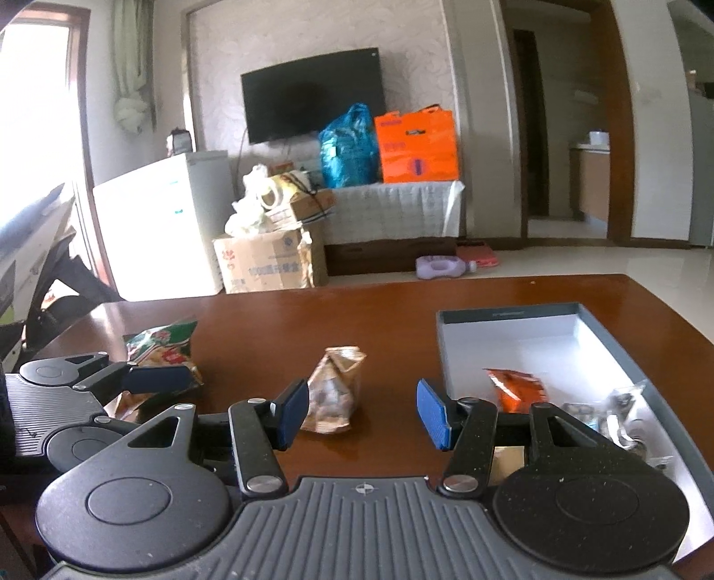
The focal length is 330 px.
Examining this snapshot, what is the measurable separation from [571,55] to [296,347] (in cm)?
405.3

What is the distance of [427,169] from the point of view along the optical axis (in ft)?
5.293

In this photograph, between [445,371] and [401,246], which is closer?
[445,371]

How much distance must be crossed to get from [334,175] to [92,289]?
4.445 ft

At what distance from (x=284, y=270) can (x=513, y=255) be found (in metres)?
1.432

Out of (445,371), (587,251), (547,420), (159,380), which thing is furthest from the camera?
(587,251)

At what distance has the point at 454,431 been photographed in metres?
0.088

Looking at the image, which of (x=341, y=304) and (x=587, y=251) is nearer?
(x=341, y=304)

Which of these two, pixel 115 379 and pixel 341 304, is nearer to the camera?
pixel 115 379

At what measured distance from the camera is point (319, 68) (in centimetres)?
169.5

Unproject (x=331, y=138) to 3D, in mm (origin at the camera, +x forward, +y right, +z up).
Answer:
(1666, -183, 913)

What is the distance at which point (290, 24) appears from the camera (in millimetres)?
1633

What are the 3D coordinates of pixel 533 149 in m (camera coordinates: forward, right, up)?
(2.855, 1.741, 1.607)

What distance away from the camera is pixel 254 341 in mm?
418

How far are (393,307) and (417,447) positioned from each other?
24.6 cm

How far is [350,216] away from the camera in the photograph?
1.755 metres

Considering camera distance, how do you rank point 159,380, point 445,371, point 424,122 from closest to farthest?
1. point 159,380
2. point 445,371
3. point 424,122

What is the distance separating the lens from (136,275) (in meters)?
1.820

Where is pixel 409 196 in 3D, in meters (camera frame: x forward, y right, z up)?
(1.669, 0.232, 0.562)

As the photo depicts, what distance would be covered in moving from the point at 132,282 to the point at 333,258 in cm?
139.9

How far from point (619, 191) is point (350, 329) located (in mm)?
2682

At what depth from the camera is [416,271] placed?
1.841m

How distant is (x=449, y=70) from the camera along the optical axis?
169.3cm
